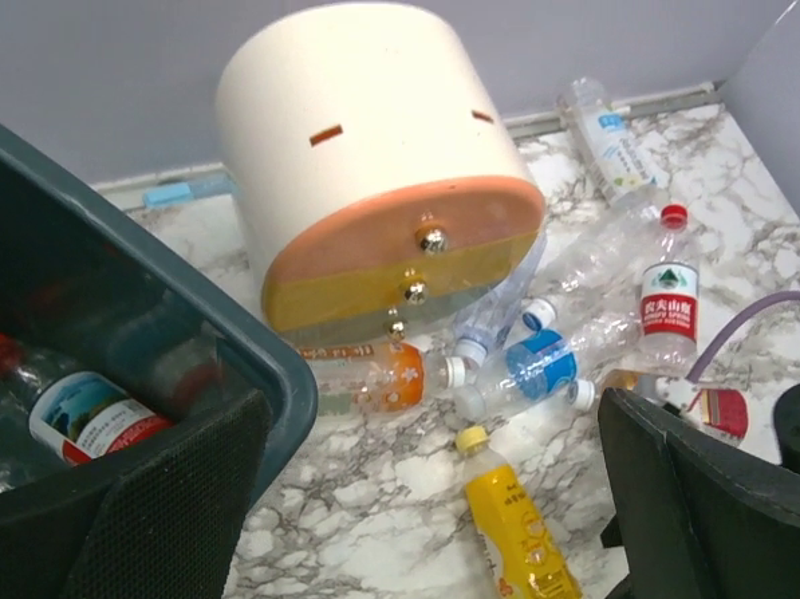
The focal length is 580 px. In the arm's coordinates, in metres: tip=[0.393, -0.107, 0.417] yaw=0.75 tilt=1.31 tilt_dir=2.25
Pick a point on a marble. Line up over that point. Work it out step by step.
Marble: at (358, 568)
Spot straight below the gripper: (324, 537)
Offset right in the picture ≈ 0.031 m
Offset up in the picture ≈ -0.025 m
Picture right, in the arm's axes = (cos(yaw), sin(yaw)) = (cos(0.75), sin(0.75)) = (0.732, 0.682)
Picture up, in the arm's axes = (-sin(yaw), cos(yaw)) = (-0.682, 0.732)
Move = offset right * picture right + offset up * picture up = 0.031 * (0.732, 0.682) + (-0.025) * (-0.682, 0.732) = (0.040, 0.003) m
New position = tip + move = (0.393, -0.107) + (0.040, 0.003) = (0.433, -0.104) m
Length of the move = sqrt(0.040^2 + 0.003^2) = 0.040 m
Lined up before moving (within 0.02 m)? 0.040 >= 0.02, so no
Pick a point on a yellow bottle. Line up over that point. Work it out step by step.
Yellow bottle: at (536, 586)
Spot straight below the gripper: (324, 537)
Offset right in the picture ≈ 0.168 m
Offset up in the picture ≈ -0.041 m
Picture right, in the arm's axes = (cos(yaw), sin(yaw)) = (cos(0.75), sin(0.75)) = (0.732, 0.682)
Picture up, in the arm's axes = (-sin(yaw), cos(yaw)) = (-0.682, 0.732)
Move = offset right * picture right + offset up * picture up = 0.168 * (0.732, 0.682) + (-0.041) * (-0.682, 0.732) = (0.151, 0.085) m
New position = tip + move = (0.393, -0.107) + (0.151, 0.085) = (0.544, -0.022) m
Length of the move = sqrt(0.151^2 + 0.085^2) = 0.173 m
Lined up before moving (within 0.02 m)? 0.173 >= 0.02, so no
